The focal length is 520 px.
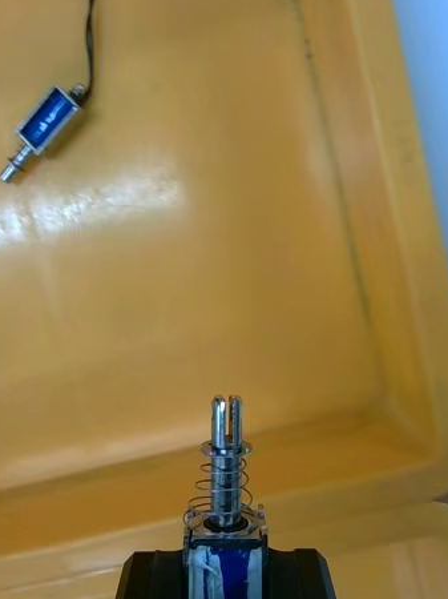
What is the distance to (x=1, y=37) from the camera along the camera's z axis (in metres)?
0.26

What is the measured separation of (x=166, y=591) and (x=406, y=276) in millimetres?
143

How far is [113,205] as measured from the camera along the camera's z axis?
26.1 cm

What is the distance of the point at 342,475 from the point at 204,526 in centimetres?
12.4

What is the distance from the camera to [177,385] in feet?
0.88

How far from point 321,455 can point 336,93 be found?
16.4cm

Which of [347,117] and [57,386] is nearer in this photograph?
[347,117]

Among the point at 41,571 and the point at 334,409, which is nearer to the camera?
the point at 41,571

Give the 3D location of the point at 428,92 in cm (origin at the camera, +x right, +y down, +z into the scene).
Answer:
(9.8, -9.8, 25.0)

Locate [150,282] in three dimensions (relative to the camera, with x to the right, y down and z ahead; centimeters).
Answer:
(-3.7, -0.8, 26.3)

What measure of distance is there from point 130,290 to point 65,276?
1.34 inches

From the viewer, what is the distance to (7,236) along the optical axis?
0.27 meters

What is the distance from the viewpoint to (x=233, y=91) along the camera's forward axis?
25.3 centimetres

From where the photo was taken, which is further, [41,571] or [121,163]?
[121,163]

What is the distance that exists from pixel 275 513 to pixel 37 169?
19.5 centimetres

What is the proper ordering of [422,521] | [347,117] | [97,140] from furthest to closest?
[97,140], [347,117], [422,521]

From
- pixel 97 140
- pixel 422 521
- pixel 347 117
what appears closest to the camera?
pixel 422 521

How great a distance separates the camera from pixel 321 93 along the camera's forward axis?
0.25m

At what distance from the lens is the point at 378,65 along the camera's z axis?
185mm

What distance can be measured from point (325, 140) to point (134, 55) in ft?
0.33

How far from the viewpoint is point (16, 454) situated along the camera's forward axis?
0.28 meters

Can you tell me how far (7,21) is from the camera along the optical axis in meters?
0.26

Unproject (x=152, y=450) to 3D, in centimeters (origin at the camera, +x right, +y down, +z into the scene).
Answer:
(-3.8, 7.9, 27.1)
